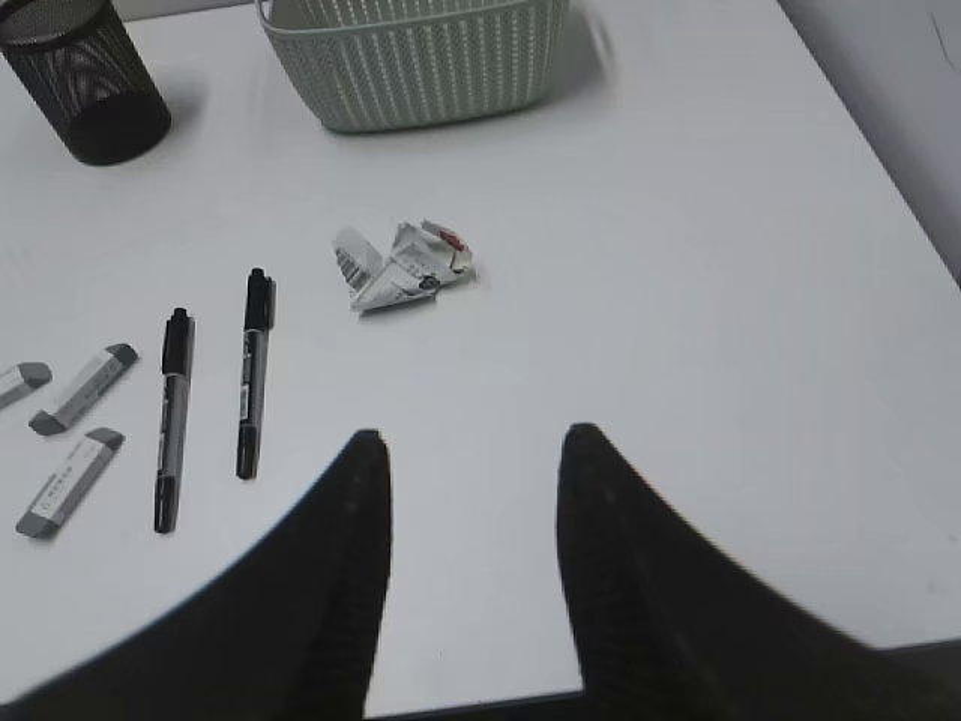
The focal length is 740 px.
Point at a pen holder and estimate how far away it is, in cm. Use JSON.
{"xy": [89, 83], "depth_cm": 49.4}
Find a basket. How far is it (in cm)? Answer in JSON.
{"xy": [413, 57], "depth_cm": 47.0}
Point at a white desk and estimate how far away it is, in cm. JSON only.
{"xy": [721, 301], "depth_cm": 41.2}
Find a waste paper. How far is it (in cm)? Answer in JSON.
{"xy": [398, 266], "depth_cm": 43.2}
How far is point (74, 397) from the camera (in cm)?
40.0
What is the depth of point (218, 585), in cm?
7.6
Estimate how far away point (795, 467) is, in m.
0.353
